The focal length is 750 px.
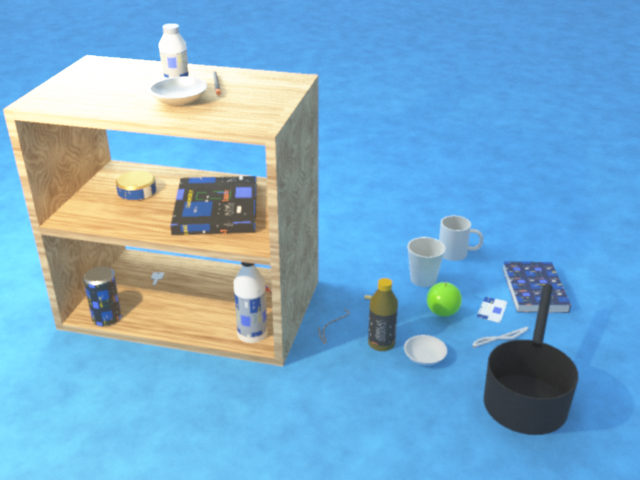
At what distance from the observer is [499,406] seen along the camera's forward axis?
141.9cm

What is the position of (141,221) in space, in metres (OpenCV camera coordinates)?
(-0.371, -0.038, 1.550)

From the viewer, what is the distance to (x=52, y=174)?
155.4cm

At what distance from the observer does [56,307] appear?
1.642 meters

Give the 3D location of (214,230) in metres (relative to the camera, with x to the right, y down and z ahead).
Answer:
(-0.212, -0.019, 1.502)

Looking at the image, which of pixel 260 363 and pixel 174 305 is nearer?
pixel 260 363

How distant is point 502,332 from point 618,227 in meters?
0.613

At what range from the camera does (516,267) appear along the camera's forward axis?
184.8 cm

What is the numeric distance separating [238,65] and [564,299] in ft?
6.305

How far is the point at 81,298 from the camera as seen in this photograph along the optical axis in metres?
1.737

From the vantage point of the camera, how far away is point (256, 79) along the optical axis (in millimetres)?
1535

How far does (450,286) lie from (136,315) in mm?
717

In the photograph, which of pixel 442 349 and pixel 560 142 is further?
pixel 560 142

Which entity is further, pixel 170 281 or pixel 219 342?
pixel 170 281

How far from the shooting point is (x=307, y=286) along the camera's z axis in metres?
1.718

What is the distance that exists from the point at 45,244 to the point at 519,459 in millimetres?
1037

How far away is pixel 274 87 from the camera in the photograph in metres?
1.497

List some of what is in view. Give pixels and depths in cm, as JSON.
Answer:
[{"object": "box", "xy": [215, 206], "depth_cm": 155.4}]
